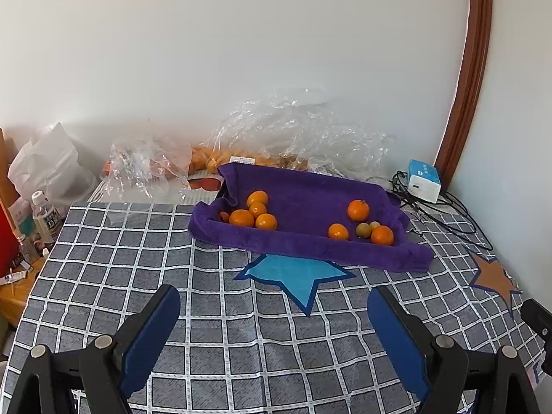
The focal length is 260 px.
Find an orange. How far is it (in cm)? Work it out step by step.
Position in the image: (241, 218)
Edges: (229, 216), (254, 219)
Size in pixels = √((254 - 229)² + (219 - 216)²) = 25 px
Physical size ≈ 3.9 cm
Distance from the camera = focal length · physical size / size in pixels = 260 · 3.9 / 25 = 40.6 cm
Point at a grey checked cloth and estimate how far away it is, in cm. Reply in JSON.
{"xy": [253, 383], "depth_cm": 22.4}
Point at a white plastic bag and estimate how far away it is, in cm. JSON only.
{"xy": [57, 174], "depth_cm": 44.0}
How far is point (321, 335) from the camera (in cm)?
28.2
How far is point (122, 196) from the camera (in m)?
0.41
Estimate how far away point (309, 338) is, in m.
0.28
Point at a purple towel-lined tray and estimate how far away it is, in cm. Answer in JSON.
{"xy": [304, 201], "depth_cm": 50.4}
